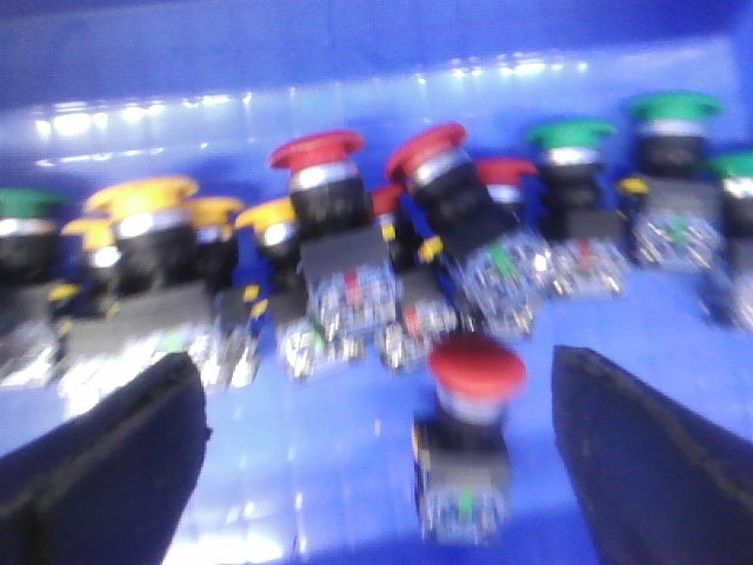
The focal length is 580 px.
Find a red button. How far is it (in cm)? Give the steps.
Position in the image: (472, 365)
Opposite edges: (432, 352), (524, 381)
Apparent size = √((524 − 432)² + (381 − 352)²) = 96 px
True size ≈ 3.6 cm
Depth = focal length × true size ÷ apparent size = 580 × 3.6 ÷ 96 = 21.8 cm
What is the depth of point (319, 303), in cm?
21.5
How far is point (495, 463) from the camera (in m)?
0.231
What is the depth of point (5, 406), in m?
0.250
